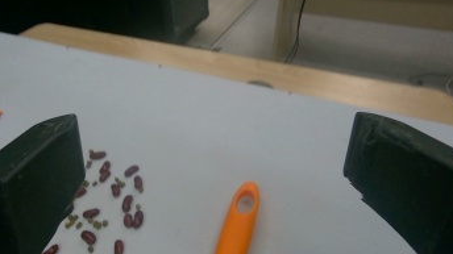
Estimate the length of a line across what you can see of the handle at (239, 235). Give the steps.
True size ≈ 2.4 cm
Endpoints: (221, 230), (250, 239)
Apparent size = √((250 − 221)² + (239 − 230)²) = 30 px
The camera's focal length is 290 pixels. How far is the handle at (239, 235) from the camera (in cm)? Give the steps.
Distance from the camera = focal length × true size / apparent size = 290 × 2.4 / 30 = 23.2 cm
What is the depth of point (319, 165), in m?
0.290
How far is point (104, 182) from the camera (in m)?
0.292
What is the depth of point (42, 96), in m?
0.412
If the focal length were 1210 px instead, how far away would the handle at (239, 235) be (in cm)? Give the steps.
Distance from the camera = focal length × true size / apparent size = 1210 × 2.4 / 30 = 96.8 cm
